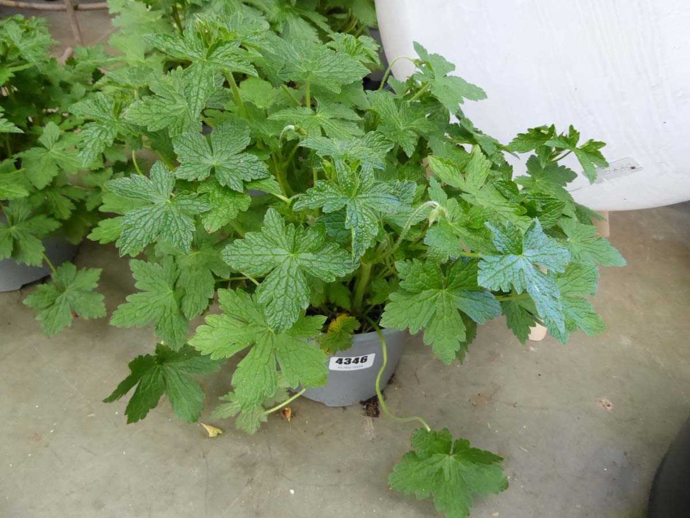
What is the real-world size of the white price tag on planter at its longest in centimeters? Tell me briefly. The longest side of the white price tag on planter is approximately 5.1 centimetres.
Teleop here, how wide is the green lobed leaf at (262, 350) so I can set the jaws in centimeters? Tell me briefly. Side to side, the width of the green lobed leaf at (262, 350) is about 13.1 centimetres.
